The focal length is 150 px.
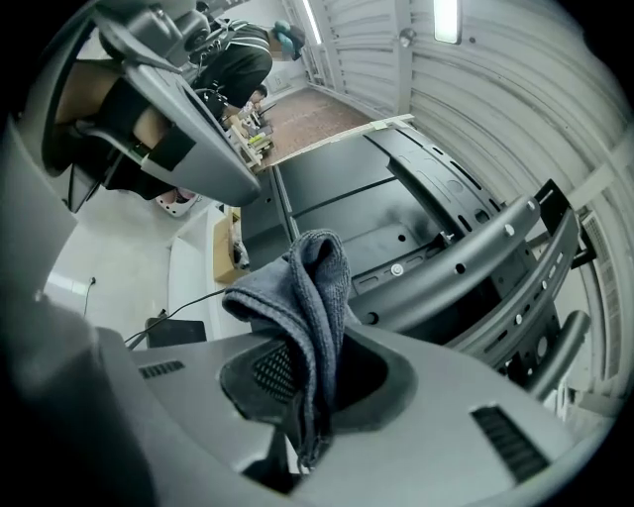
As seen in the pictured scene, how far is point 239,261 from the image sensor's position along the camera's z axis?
619 millimetres

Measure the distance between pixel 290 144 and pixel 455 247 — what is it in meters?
2.575

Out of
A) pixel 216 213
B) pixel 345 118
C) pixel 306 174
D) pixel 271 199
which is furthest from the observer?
pixel 345 118

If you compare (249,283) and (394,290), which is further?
(394,290)

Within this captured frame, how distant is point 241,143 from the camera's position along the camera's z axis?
58.69 inches

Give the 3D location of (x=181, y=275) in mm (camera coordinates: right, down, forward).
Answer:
(-962, 179, 818)

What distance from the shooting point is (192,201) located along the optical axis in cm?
105.7

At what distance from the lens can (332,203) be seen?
12.92 inches

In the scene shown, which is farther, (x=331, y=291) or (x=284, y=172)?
(x=284, y=172)

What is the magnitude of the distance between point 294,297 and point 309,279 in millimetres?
15

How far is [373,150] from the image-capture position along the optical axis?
0.388 metres

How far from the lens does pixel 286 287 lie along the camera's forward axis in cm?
9.0

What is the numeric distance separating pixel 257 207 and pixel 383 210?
284mm

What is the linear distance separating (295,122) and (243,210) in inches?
122.42

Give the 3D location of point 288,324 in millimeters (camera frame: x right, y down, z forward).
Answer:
(-17, 40, 75)

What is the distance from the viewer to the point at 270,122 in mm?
2661

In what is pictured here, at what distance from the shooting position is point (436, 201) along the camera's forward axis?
187 mm

